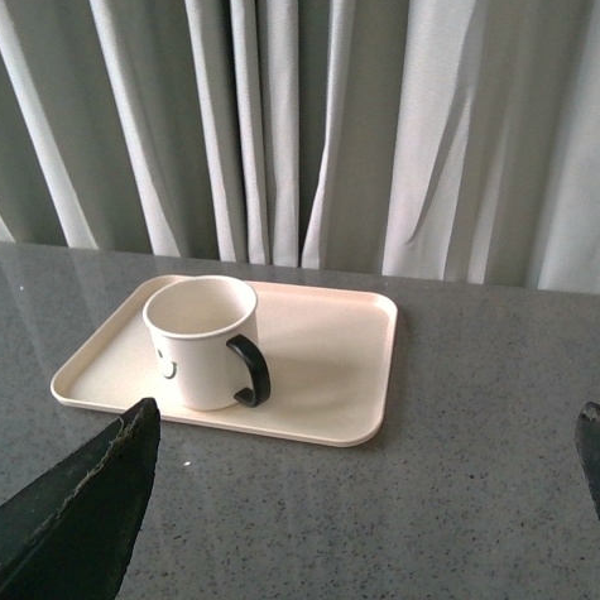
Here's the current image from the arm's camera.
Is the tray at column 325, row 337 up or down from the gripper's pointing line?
down
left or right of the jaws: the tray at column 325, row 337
left
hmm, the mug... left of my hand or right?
left
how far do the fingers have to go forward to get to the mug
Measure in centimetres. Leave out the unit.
32.3
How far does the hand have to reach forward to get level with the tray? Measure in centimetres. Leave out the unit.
36.3
